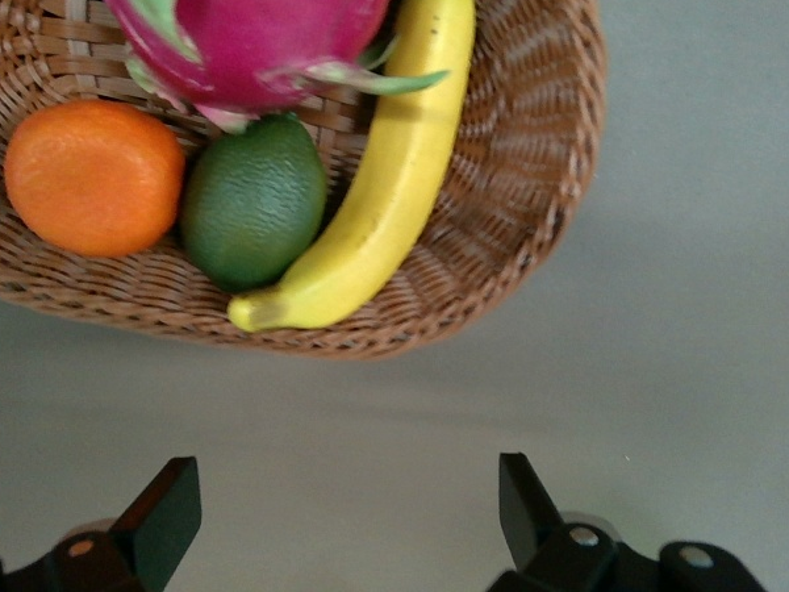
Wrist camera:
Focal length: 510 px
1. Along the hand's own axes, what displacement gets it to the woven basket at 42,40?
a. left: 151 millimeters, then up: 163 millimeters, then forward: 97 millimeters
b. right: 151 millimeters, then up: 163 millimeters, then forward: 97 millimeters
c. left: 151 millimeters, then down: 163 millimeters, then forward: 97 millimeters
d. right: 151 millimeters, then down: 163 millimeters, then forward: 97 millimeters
a. left: 151 millimeters, then up: 163 millimeters, then forward: 97 millimeters
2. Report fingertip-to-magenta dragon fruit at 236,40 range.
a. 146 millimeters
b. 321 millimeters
a. 146 millimeters
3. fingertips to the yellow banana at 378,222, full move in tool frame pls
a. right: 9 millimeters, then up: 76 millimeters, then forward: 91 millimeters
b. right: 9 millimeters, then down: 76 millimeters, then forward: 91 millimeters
a. right: 9 millimeters, then up: 76 millimeters, then forward: 91 millimeters
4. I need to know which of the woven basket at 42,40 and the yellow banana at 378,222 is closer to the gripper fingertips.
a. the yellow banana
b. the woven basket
a. the yellow banana
